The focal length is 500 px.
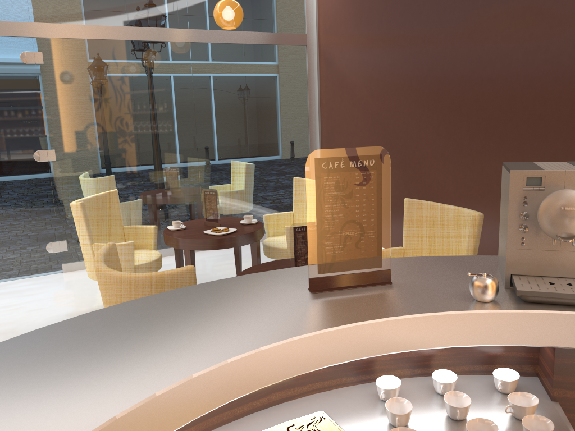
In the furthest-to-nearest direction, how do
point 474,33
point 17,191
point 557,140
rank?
1. point 17,191
2. point 474,33
3. point 557,140

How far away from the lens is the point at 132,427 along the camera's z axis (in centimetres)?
91

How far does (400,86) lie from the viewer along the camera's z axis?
16.6ft

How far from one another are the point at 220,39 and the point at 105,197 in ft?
8.34

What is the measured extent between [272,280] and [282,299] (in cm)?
17

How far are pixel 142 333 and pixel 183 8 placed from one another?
207 inches

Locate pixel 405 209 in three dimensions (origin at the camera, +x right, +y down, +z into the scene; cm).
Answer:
(82, -5, 348)

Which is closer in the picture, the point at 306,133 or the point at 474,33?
the point at 474,33

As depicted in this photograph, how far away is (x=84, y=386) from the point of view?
98 cm

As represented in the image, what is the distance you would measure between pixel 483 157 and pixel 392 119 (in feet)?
4.52

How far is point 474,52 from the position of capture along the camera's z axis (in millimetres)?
4069

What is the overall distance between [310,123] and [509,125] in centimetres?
321

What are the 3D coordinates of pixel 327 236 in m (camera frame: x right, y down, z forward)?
(0.12, 0.06, 1.45)

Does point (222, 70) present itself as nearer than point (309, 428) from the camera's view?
No

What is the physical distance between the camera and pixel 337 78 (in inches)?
241

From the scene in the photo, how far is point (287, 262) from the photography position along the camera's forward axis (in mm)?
3227

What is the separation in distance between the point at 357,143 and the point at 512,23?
2.45 metres

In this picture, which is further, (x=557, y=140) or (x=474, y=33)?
(x=474, y=33)

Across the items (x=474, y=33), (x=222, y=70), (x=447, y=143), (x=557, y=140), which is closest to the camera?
(x=557, y=140)

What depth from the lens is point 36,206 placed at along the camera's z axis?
5.32m

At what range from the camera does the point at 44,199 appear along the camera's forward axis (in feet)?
17.5

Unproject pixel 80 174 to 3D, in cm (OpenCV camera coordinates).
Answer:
(-227, -45, 547)

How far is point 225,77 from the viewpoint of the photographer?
6024mm
